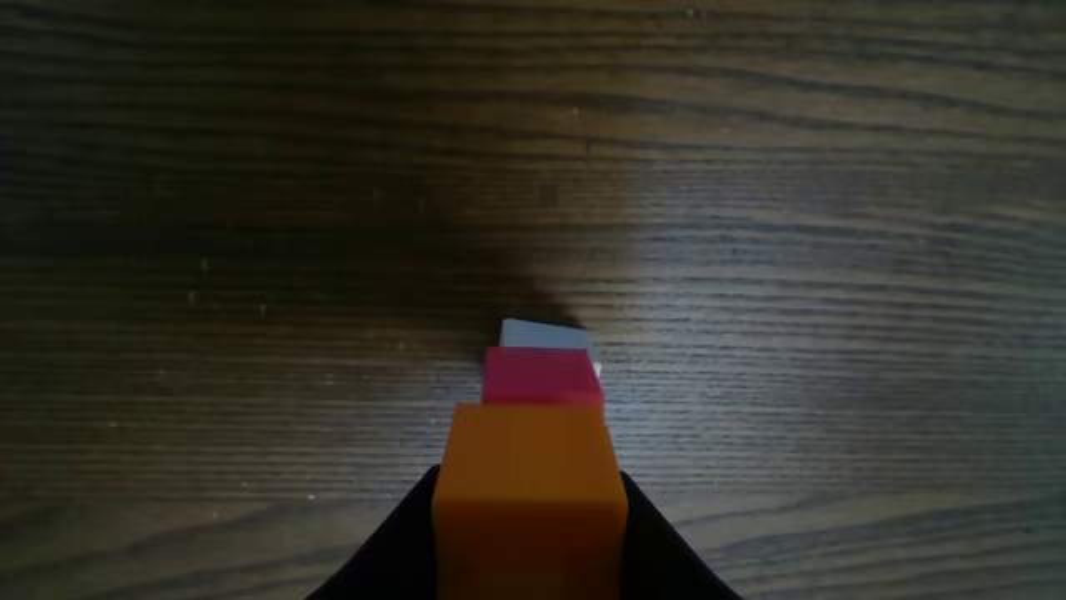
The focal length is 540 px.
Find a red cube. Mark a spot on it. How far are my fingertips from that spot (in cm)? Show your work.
Where the fingertips would meet: pixel (522, 501), depth ≈ 9.6 cm
Red cube: pixel (545, 375), depth ≈ 11.7 cm
Ahead = object depth - fingertip depth = 11.7 - 9.6 = 2.1 cm
Right of the fingertips ≈ 0.5 cm
Down from the fingertips ≈ -2.0 cm
Straight-line distance = √(ahead² + right² + down²) = √(2.1² + 0.5² + (-2.0)²) = 2.9 cm
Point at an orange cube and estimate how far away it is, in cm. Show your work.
Pixel: (532, 484)
Opposite edges: (433, 501), (627, 501)
Apparent span = 627 - 433 = 194 px
Real span ≈ 2.7 cm
Distance = focal length · real span / apparent span = 540 · 2.7 / 194 = 7.5 cm
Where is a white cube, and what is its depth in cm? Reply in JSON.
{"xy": [547, 334], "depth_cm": 15.8}
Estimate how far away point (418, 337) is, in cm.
16.1
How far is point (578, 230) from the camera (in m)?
0.155
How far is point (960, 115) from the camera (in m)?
0.150
